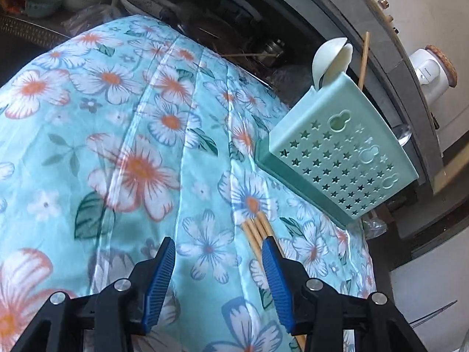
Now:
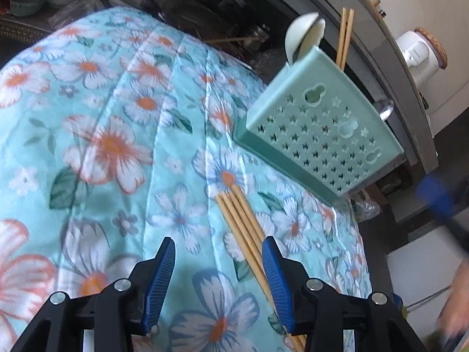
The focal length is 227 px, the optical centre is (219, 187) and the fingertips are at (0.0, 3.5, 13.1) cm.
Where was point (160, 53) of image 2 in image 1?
[182, 68]
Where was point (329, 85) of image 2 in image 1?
[354, 112]
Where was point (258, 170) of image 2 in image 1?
[280, 195]
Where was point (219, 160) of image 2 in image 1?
[244, 185]
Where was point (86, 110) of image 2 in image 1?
[109, 127]
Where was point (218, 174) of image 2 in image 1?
[243, 200]
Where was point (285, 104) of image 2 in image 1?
[310, 129]
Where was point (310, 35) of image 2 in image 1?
[337, 60]
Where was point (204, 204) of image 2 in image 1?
[230, 231]
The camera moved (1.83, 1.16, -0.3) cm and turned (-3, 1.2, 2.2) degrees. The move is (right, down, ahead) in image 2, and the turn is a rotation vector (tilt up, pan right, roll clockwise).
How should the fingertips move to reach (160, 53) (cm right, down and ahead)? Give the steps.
Match in image 1: (182, 68)
Lens distortion: too large to triangulate
Depth: about 25.3 cm
Right of the camera: about -7.7 cm
Down from the camera: about -17.5 cm
Offset = (right, down, depth) - fingertips = (-7.7, -17.5, 25.3) - (0.0, 3.5, 13.1) = (-7.7, -21.0, 12.2) cm
Is that point where the fingertips would close? no
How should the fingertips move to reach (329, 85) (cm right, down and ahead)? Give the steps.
Match in image 1: (354, 112)
Lens distortion: too large to triangulate
Depth: about 19.1 cm
Right of the camera: about 11.0 cm
Down from the camera: about -10.2 cm
Offset = (right, down, depth) - fingertips = (11.0, -10.2, 19.1) - (0.0, 3.5, 13.1) = (11.0, -13.7, 6.0) cm
Is that point where the fingertips would close? no
